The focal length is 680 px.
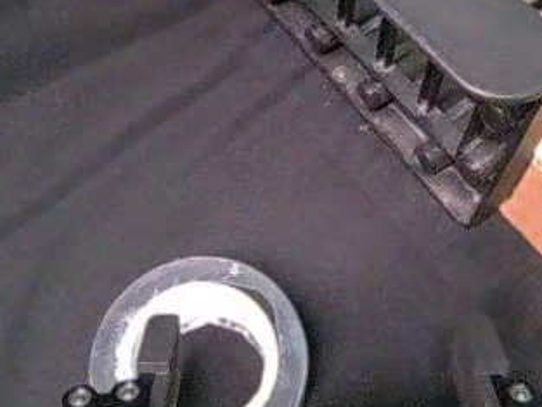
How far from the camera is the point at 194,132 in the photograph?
0.251 metres

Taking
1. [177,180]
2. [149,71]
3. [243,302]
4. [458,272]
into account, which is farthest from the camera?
[149,71]

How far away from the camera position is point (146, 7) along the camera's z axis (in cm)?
27.9

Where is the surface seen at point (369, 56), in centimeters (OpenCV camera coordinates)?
(3.5, -5.2, 23.5)

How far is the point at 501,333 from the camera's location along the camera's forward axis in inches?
8.35

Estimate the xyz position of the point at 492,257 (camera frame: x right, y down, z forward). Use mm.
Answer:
(72, 17, 223)

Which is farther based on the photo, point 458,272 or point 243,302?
point 458,272

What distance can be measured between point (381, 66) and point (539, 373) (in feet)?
0.358

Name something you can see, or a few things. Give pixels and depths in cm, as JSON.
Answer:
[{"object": "silver tape", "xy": [122, 321], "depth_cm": 19.6}]

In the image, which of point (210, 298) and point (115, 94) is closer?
point (210, 298)

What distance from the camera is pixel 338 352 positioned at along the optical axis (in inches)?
8.37

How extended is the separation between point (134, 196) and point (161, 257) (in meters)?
0.025

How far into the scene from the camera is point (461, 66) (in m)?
0.150

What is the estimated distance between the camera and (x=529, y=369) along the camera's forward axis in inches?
8.15

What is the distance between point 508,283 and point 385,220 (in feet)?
0.144

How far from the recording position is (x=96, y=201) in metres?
0.241

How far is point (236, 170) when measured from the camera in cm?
24.2

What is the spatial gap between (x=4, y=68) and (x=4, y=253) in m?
0.080
